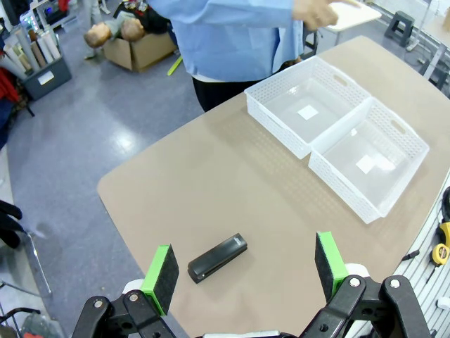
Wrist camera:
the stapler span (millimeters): 115
